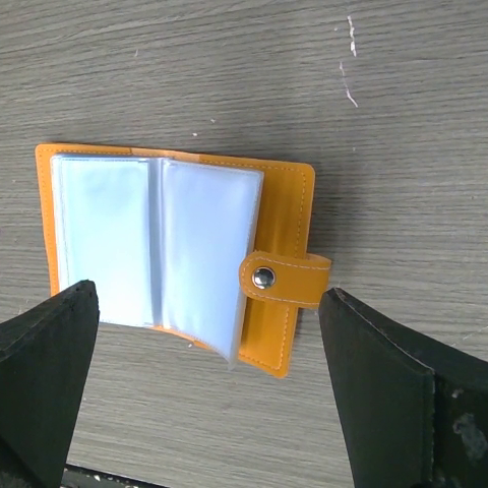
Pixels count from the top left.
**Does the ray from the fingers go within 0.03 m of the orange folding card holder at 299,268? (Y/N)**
N.

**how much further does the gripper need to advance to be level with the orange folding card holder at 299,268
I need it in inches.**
1.1 in or so.

